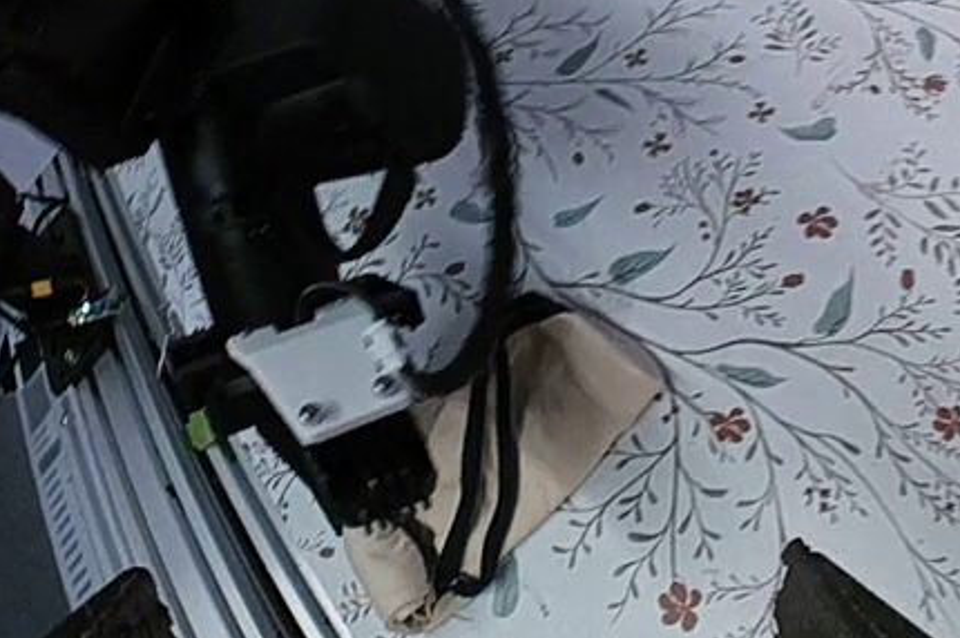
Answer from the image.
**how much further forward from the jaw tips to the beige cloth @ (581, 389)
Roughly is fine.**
191 mm

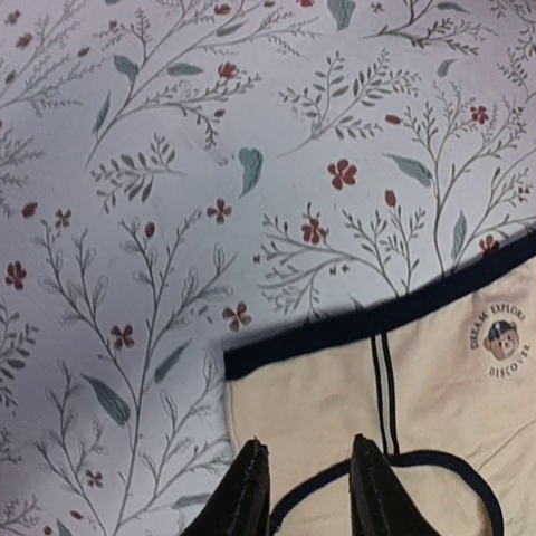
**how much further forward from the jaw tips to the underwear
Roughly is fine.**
83 mm

